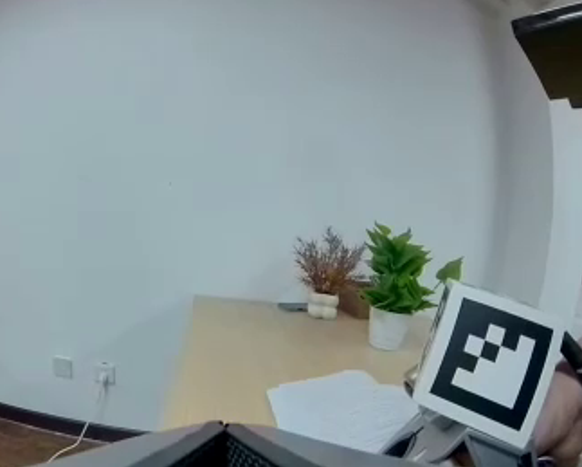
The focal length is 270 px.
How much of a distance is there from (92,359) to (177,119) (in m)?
0.979

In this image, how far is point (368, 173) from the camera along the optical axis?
109.6 centimetres

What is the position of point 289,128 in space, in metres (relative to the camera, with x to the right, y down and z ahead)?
(0.002, -0.382, 1.010)

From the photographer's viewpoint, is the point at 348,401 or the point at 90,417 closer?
the point at 348,401

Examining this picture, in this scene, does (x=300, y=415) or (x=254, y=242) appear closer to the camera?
(x=300, y=415)

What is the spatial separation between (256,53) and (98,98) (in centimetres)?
60.7

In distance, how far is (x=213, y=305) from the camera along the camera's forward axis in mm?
801

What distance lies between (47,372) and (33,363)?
78 millimetres

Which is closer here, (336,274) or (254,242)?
(336,274)

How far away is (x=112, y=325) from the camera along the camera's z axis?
819 millimetres

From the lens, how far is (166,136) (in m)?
0.890

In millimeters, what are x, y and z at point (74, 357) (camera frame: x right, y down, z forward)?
(-841, 469, 766)

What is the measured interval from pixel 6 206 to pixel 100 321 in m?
0.612

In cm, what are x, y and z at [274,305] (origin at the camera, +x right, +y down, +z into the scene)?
(-5.1, 24.7, 92.0)

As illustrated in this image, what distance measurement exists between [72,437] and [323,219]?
1457mm

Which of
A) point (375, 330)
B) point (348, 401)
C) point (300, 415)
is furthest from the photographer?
point (375, 330)

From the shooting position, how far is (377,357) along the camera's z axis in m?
0.569

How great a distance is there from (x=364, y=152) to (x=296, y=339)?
0.788 metres

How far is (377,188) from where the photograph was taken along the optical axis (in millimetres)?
1107

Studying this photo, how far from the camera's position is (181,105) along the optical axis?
2.965 feet

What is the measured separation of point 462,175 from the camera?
1.237 meters

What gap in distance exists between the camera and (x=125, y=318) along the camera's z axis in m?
0.834

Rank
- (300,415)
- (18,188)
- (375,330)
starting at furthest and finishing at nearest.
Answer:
(18,188), (375,330), (300,415)
